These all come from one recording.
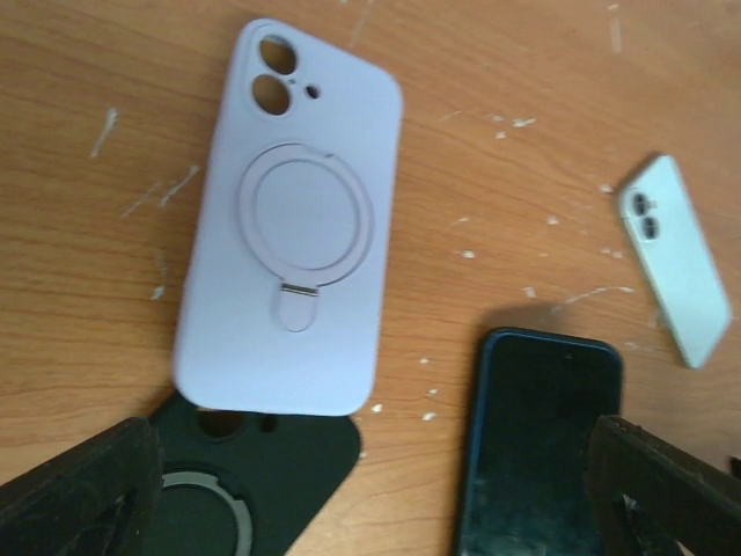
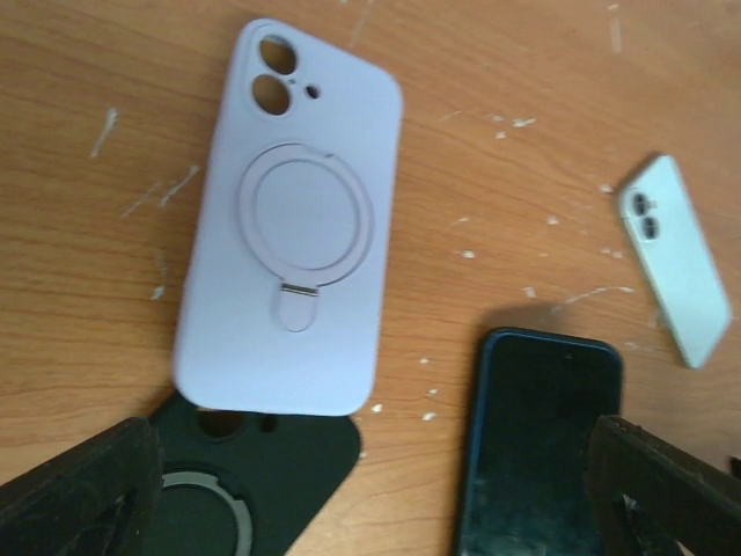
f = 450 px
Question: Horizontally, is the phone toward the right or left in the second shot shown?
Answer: right

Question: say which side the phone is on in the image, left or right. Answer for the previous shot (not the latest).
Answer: right

